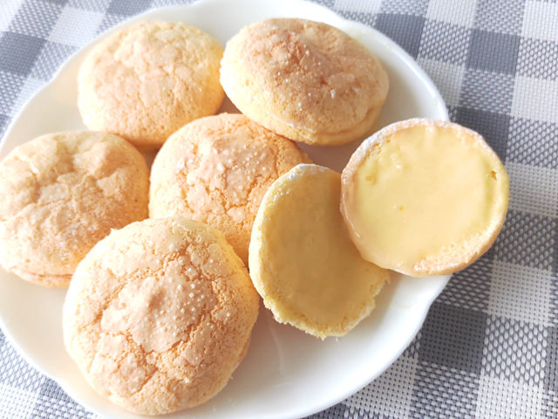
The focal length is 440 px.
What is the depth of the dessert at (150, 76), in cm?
22.4
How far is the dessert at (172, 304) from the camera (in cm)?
17.8
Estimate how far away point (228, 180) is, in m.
0.185
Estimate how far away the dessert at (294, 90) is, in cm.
21.2
